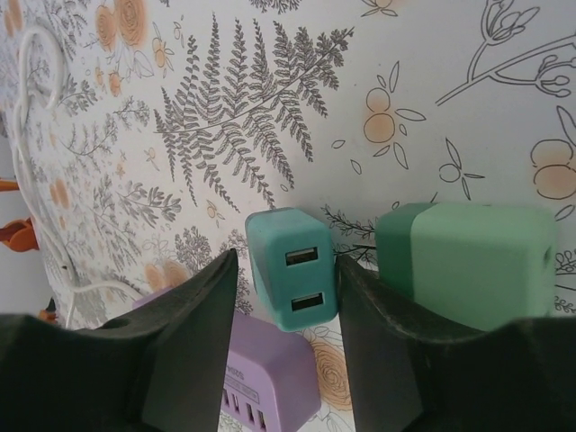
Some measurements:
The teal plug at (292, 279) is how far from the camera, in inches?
around 5.3 inches

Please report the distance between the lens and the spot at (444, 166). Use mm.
around 120 millimetres

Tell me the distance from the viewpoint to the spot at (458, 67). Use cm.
around 10.9 centimetres

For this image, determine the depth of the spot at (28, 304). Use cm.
around 68.5 centimetres

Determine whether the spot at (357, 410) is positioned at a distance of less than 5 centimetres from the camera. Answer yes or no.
no

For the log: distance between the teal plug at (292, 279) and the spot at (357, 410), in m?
around 0.050 metres

